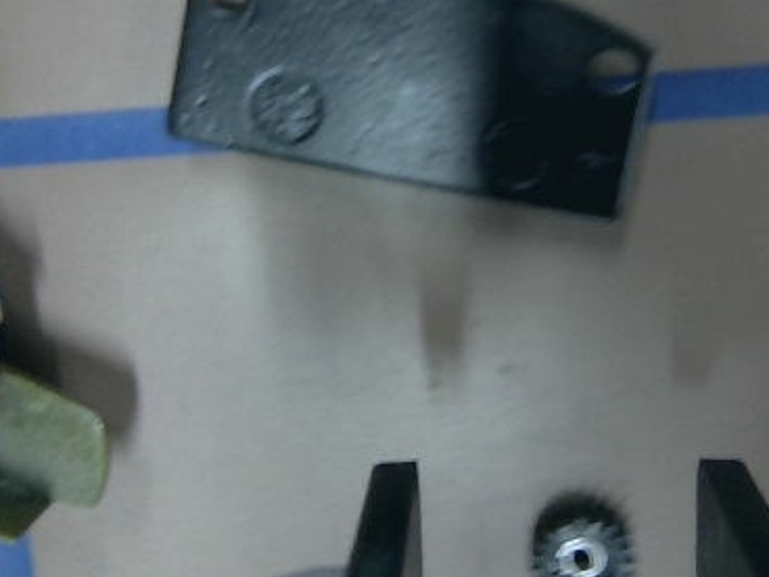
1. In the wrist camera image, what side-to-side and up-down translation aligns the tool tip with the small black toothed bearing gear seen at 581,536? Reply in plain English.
In the wrist camera view, aligning the jaws with the small black toothed bearing gear seen at 581,536 takes a move of 8 mm right and 26 mm down.
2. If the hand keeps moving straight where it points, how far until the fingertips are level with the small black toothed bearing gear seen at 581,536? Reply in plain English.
The approach depth from the fingertips to the small black toothed bearing gear seen at 581,536 is about 43 mm.
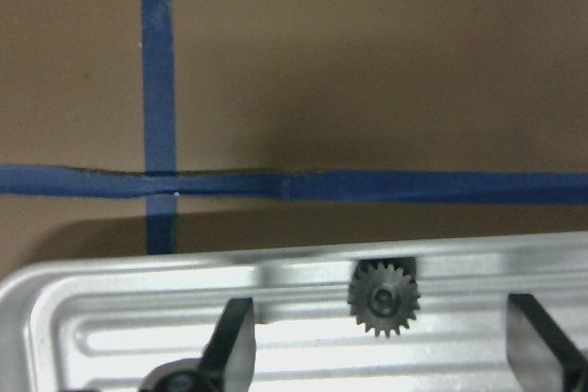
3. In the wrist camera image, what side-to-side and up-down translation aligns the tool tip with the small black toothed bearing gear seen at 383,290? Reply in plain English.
In the wrist camera view, aligning the jaws with the small black toothed bearing gear seen at 383,290 takes a move of 1 mm right and 13 mm up.
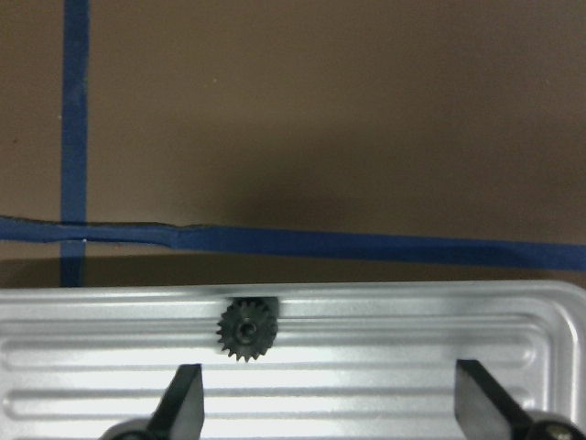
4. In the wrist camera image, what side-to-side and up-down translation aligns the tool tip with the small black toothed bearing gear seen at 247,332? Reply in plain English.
In the wrist camera view, aligning the jaws with the small black toothed bearing gear seen at 247,332 takes a move of 29 mm left and 17 mm up.
